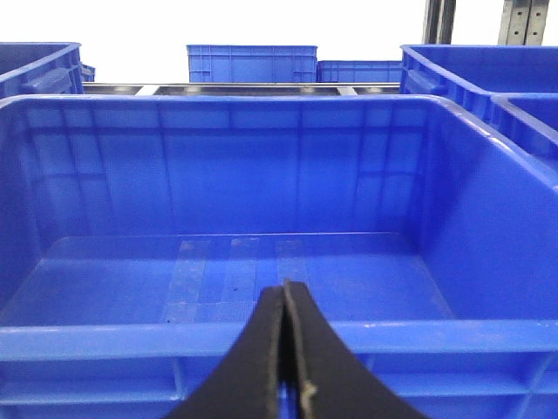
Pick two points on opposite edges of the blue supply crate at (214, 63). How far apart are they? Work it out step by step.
Physical size ≈ 43.6 cm
Edges: (189, 63), (316, 63)
Size in pixels = 316 − 189 = 127 px
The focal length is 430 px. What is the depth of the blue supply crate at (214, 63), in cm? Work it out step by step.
Depth = focal length × physical size / size in pixels = 430 × 43.6 / 127 = 147.6 cm
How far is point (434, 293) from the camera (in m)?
0.411
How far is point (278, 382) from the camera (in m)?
0.075
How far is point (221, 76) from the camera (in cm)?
147.0
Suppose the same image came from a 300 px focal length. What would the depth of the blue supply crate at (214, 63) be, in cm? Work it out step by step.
Depth = focal length × physical size / size in pixels = 300 × 43.6 / 127 = 103.0 cm
